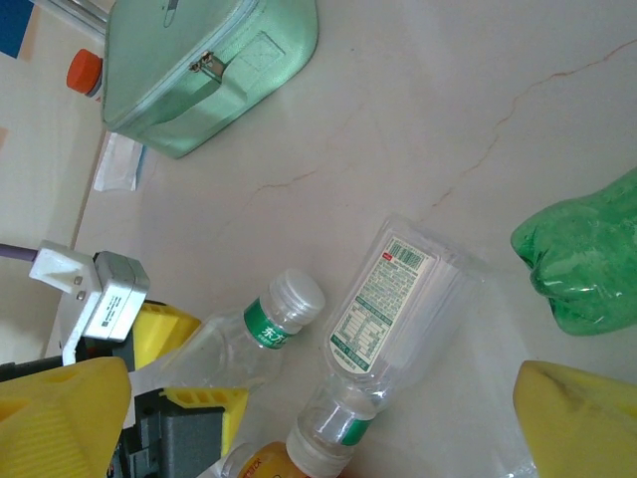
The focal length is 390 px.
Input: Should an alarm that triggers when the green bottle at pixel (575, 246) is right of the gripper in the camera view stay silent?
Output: no
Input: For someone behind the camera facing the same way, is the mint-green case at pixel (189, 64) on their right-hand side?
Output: no
